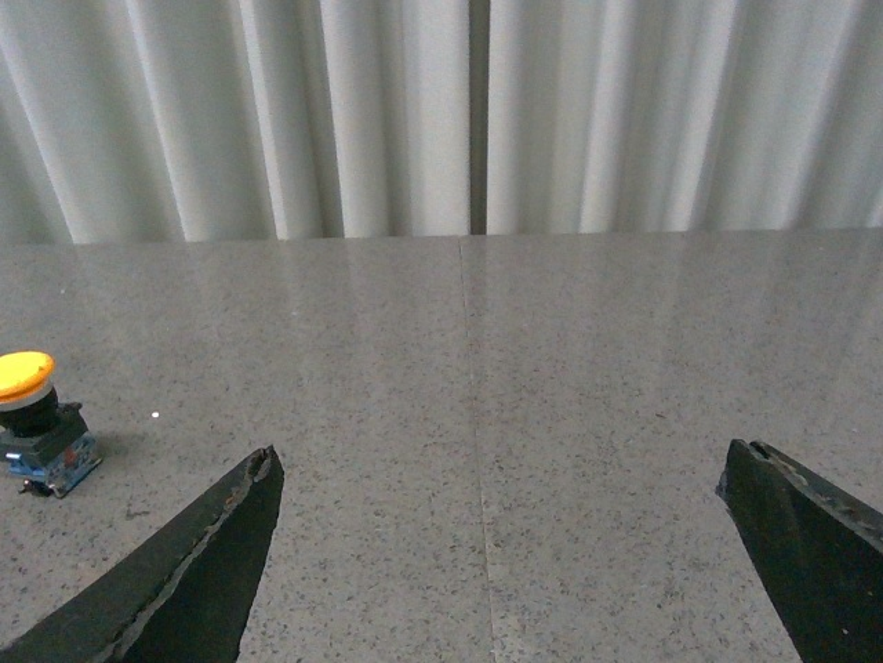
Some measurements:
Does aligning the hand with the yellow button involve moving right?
no

